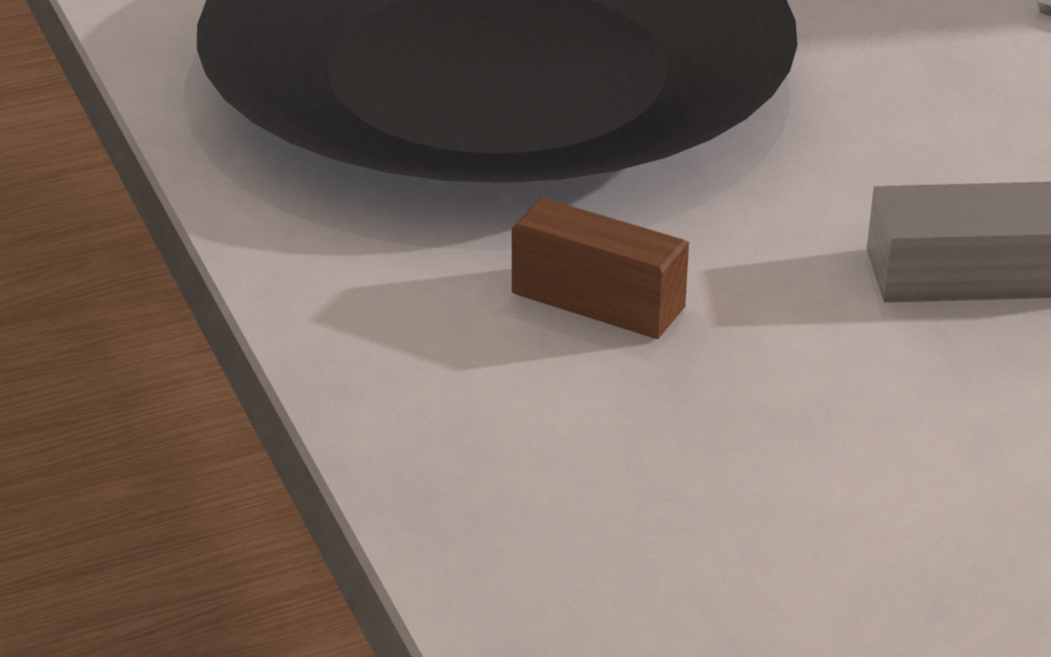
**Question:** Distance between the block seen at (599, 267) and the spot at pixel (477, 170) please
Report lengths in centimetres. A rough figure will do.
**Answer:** Approximately 7 cm.

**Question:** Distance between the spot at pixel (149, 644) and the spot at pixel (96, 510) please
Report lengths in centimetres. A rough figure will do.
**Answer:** Approximately 17 cm.

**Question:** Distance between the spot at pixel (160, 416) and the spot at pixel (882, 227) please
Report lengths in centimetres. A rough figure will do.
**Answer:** Approximately 128 cm.

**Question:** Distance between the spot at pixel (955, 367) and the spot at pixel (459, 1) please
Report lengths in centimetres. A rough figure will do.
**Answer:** Approximately 27 cm.

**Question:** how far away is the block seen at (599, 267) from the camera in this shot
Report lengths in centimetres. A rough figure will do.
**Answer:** Approximately 67 cm.

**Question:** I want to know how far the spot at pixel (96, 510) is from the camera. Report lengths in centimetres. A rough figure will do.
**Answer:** Approximately 180 cm.

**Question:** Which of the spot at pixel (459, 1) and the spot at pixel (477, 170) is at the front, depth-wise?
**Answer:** The spot at pixel (477, 170).

